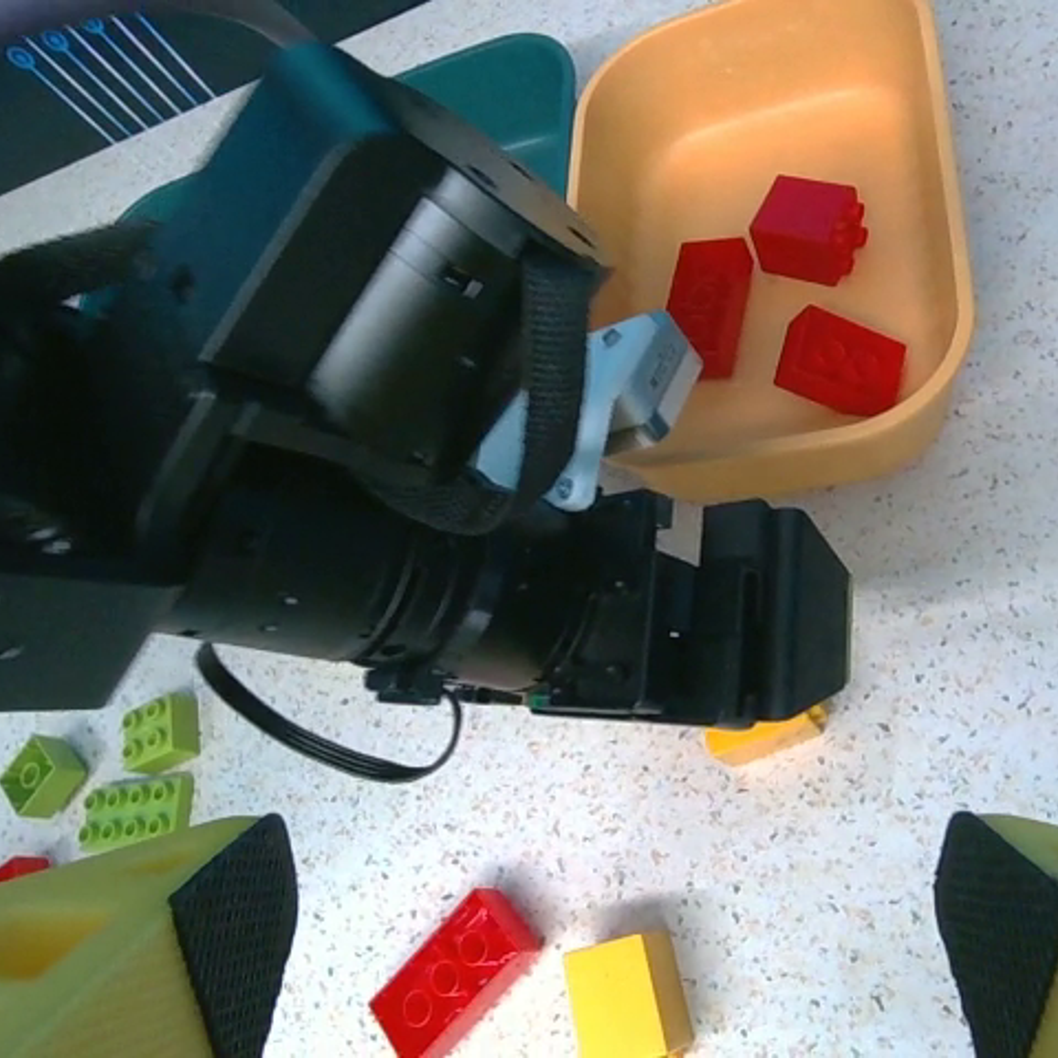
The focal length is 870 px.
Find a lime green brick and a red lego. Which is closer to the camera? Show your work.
Lime green brick: pixel (126, 814), depth: about 44.0 cm
Red lego: pixel (483, 946), depth: about 32.9 cm
Compare the depths: 32.9 < 44.0
Closer: red lego
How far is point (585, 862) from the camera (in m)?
0.350
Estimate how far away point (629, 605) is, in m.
0.227
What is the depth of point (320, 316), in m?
0.147
